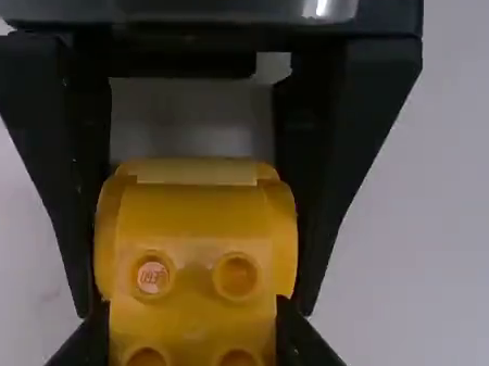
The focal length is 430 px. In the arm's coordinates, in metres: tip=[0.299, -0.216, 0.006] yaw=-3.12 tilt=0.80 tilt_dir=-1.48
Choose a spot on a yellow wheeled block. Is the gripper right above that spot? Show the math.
Yellow wheeled block: at (197, 234)
Spot straight below the gripper: (192, 322)
Offset right in the picture ≈ 0.001 m
Offset up in the picture ≈ 0.017 m
Picture right, in the arm's axes = (cos(yaw), sin(yaw)) = (cos(-3.12), sin(-3.12)) = (-1.000, -0.022)
Picture up, in the arm's axes = (-sin(yaw), cos(yaw)) = (0.022, -1.000)
Move = offset right × picture right + offset up × picture up = 0.001 × (-1.000, -0.022) + 0.017 × (0.022, -1.000) = (-0.001, -0.017) m
Goal = tip + move = (0.299, -0.216) + (-0.001, -0.017) = (0.298, -0.233) m
Distance to move = √((-0.001)² + (-0.017)²) = 0.017 m
Lined up (within 0.02 m)? 0.017 < 0.02, so yes
